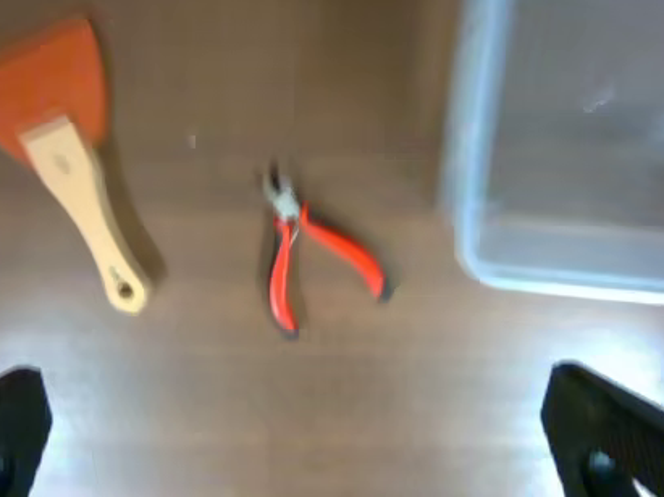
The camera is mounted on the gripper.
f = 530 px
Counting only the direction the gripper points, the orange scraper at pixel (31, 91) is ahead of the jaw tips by 25.3 cm.
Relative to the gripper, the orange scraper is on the left.
